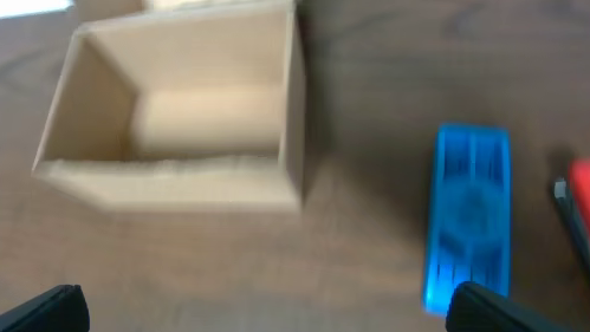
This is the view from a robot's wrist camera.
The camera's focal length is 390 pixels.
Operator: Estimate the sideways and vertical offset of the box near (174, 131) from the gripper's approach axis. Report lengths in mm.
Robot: Shift 93 millimetres to the left and 53 millimetres down.
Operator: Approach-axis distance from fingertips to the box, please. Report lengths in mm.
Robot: 302 millimetres or so.
